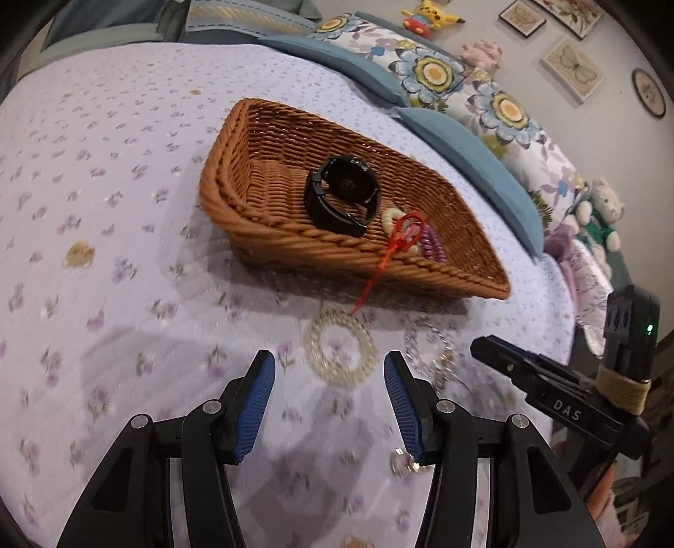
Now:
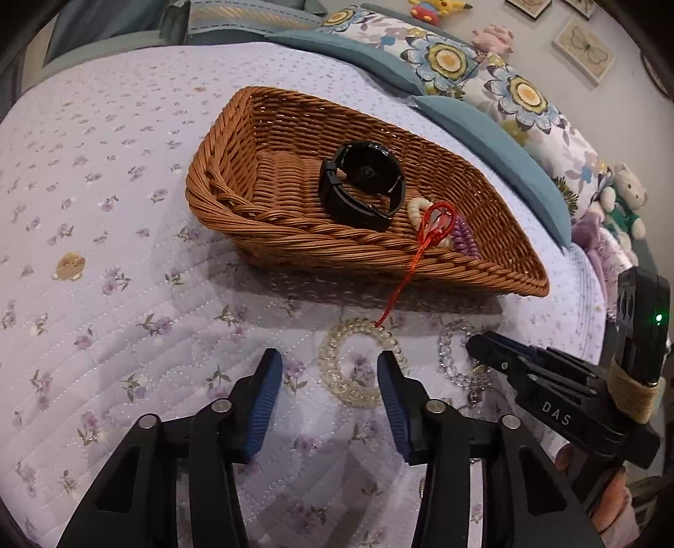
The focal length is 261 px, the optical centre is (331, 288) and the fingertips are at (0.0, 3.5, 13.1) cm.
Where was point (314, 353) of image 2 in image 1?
[300, 337]
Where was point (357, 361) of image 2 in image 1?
[335, 346]
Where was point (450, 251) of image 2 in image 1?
[416, 256]
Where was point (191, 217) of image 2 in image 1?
[192, 217]
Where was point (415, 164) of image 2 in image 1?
[392, 177]
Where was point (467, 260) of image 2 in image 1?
[430, 264]
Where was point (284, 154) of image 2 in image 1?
[274, 163]
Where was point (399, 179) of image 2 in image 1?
[376, 191]
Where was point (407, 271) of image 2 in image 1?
[379, 272]
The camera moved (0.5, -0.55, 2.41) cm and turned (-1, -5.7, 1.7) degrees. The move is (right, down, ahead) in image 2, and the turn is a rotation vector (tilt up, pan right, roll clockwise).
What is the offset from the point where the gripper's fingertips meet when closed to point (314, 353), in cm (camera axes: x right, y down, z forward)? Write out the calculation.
Match in image 1: (300, 337)
Lens distortion: small
Corrected for the turn = (300, 337) rotated by (1, 5.7, -1.7) degrees = (328, 332)
Disparity in y = 332 − 353 = -21 px
Pixels from centre = 332 − 288 = 44 px
Depth = (focal length × move down − pixels from centre × move ahead) ÷ disparity = (261 × (-0.55) − 44 × 2.41) ÷ (-21) = (-143.55 − 106.04) ÷ (-21) = -249.59 ÷ (-21) = 11.9 cm
Right of the camera = (x − centre x) × depth ÷ focal length = (314 − 331) × 11.9 ÷ 261 = -0.8 cm
Down from the camera = (y − centre y) × depth ÷ focal length = (353 − 288) × 11.9 ÷ 261 = 3.0 cm
From the fingertips = (right, down, depth) − fingertips = (-0.8, 3.0, 11.9) − (0.0, 3.5, 13.1) = (-0.8, -0.5, -1.2) cm
Between the fingers? yes
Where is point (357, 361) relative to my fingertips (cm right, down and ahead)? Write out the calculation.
Match in image 1: (335, 346)
Lens distortion: small
Corrected for the turn = (335, 346) rotated by (1, 5.7, -1.7) degrees = (363, 341)
Disparity in y = 341 − 361 = -20 px
Pixels from centre = 341 − 288 = 53 px
Depth = (focal length × move down − pixels from centre × move ahead) ÷ disparity = (261 × (-0.55) − 53 × 2.41) ÷ (-20) = (-143.55 − 127.73) ÷ (-20) = -271.28 ÷ (-20) = 13.6 cm
Right of the camera = (x − centre x) × depth ÷ focal length = (357 − 331) × 13.6 ÷ 261 = 1.4 cm
Down from the camera = (y − centre y) × depth ÷ focal length = (361 − 288) × 13.6 ÷ 261 = 3.8 cm
From the fingertips = (right, down, depth) − fingertips = (1.4, 3.8, 13.6) − (0.0, 3.5, 13.1) = (1.4, 0.3, 0.5) cm
Between the fingers? yes
